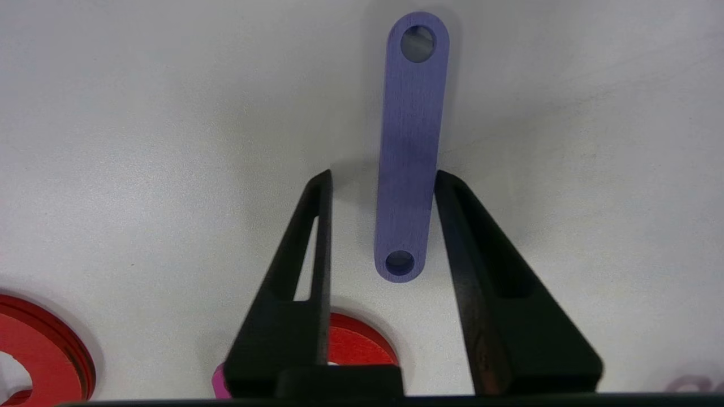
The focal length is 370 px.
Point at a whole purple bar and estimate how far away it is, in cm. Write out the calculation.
Position in the image: (416, 68)
Endpoints: (381, 144), (437, 150)
Span in pixels = √((437 − 381)² + (150 − 144)²) = 56 px
True span ≈ 1.7 cm
Distance = focal length × true span ÷ span in pixels = 370 × 1.7 ÷ 56 = 11.2 cm
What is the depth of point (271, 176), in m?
0.127
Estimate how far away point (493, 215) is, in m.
0.130
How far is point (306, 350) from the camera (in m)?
0.067
